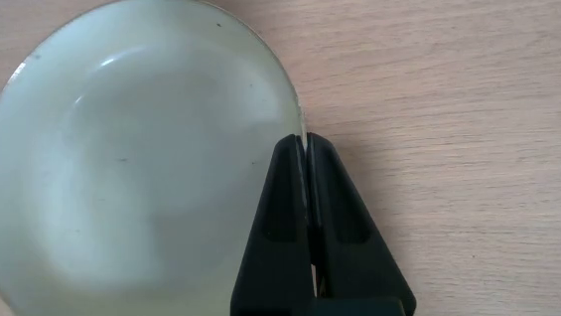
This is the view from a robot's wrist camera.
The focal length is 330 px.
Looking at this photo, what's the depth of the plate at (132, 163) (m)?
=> 0.162
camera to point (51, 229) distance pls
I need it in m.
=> 0.159
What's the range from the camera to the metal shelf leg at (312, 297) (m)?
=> Not in frame.
